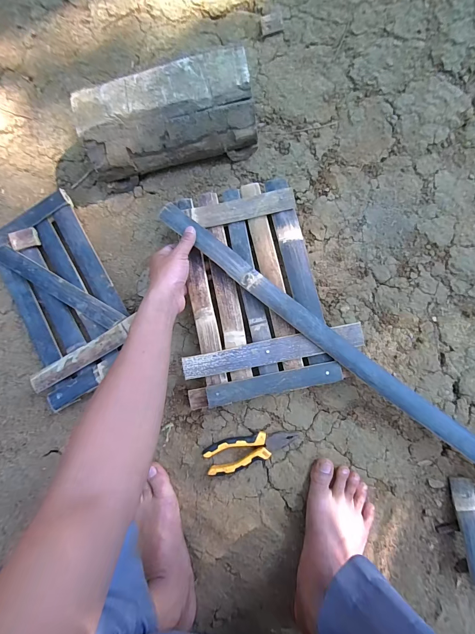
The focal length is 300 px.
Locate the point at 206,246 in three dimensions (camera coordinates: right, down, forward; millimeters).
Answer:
(-49, -111, 473)

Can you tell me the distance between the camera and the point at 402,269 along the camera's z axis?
51.0 centimetres

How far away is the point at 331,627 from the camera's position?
0.335 meters

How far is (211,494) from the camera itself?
0.496m

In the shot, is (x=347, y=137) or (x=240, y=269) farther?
(x=347, y=137)

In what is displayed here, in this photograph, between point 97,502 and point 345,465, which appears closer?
point 97,502

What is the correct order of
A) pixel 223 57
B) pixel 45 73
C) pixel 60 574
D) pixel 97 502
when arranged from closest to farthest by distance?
pixel 60 574, pixel 97 502, pixel 223 57, pixel 45 73

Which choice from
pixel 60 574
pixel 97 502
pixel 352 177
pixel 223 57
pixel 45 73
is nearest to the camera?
pixel 60 574

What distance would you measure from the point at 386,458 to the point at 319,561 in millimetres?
181

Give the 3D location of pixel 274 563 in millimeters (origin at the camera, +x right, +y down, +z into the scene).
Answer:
(59, 400, 483)

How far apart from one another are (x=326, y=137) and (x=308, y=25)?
24.2 centimetres

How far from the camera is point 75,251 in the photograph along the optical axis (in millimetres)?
539

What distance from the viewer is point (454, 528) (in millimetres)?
470

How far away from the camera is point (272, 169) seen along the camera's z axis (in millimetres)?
544

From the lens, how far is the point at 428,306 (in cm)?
50.4

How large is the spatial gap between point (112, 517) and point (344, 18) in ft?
2.848

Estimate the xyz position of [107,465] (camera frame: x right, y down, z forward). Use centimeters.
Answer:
(-12.2, 13.9, 27.9)

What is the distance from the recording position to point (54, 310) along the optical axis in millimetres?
532

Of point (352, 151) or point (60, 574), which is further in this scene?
point (352, 151)

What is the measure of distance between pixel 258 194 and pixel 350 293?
232 mm

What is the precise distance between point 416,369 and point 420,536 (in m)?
0.265

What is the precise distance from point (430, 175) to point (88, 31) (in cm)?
74.0

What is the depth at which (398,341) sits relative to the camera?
0.498 m
